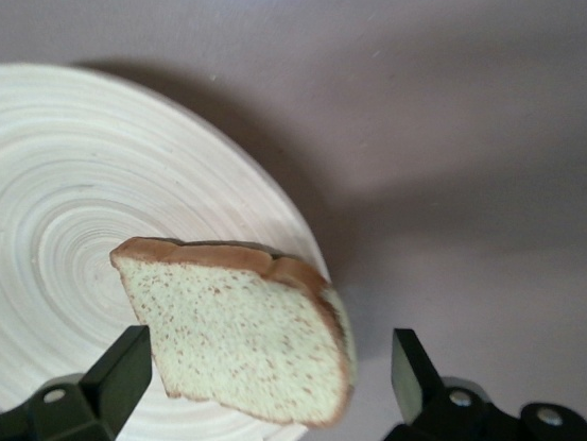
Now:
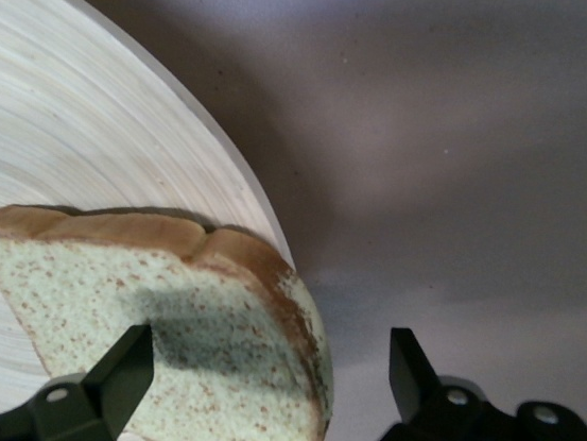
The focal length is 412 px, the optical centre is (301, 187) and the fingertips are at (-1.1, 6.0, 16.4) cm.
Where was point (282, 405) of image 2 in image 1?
[322, 373]
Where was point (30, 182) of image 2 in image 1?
[151, 222]
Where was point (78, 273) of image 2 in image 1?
[187, 284]
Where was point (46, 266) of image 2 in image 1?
[165, 279]
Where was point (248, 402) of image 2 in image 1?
[299, 372]
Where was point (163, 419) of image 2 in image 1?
[238, 387]
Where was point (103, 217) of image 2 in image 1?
[203, 247]
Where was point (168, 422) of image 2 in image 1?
[240, 390]
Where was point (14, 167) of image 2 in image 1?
[141, 212]
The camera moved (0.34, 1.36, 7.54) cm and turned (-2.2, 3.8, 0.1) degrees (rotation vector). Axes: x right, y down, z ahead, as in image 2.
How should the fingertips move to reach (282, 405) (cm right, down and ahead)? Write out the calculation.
In image 1: (322, 373)
Lens distortion: small
With the camera's turn undone = (322, 373) rotated by (2.2, -3.8, -0.1) degrees = (295, 354)
Parallax in y = 354 - 405 = -51 px
Pixels from centre = 354 - 187 = 167 px
Depth = (focal length * move down - pixels from centre * move ahead) / parallax = (412 * 1.36 - 167 * 7.54) / (-51) = (560.32 - 1259.18) / (-51) = -698.86 / (-51) = 13.7 cm
Right of the camera = (x - centre x) * depth / focal length = (282 - 301) * 13.7 / 412 = -0.6 cm
Down from the camera = (y - centre y) * depth / focal length = (405 - 187) * 13.7 / 412 = 7.2 cm
From the fingertips = (right, down, depth) - fingertips = (-0.6, 7.2, 13.7) - (-1.1, 6.0, 16.4) = (0.5, 1.2, -2.7) cm
Would the fingertips close on that exact spot? maybe
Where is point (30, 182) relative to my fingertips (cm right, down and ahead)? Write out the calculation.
In image 1: (151, 222)
Lens distortion: small
With the camera's turn undone = (151, 222) rotated by (2.2, -3.8, -0.1) degrees = (120, 207)
Parallax in x = 120 - 30 = 90 px
Pixels from centre = 120 - 301 = -181 px
Depth = (focal length * move right - pixels from centre * move ahead) / parallax = (412 * 0.34 - (-181) * 7.54) / 90 = (140.08 - (-1364.74)) / 90 = 1504.82 / 90 = 16.7 cm
Right of the camera = (x - centre x) * depth / focal length = (30 - 301) * 16.7 / 412 = -11.0 cm
Down from the camera = (y - centre y) * depth / focal length = (182 - 187) * 16.7 / 412 = -0.2 cm
From the fingertips = (right, down, depth) - fingertips = (-11.0, -0.2, 16.7) - (-1.1, 6.0, 16.4) = (-9.9, -6.2, 0.3) cm
Would the fingertips close on that exact spot? no
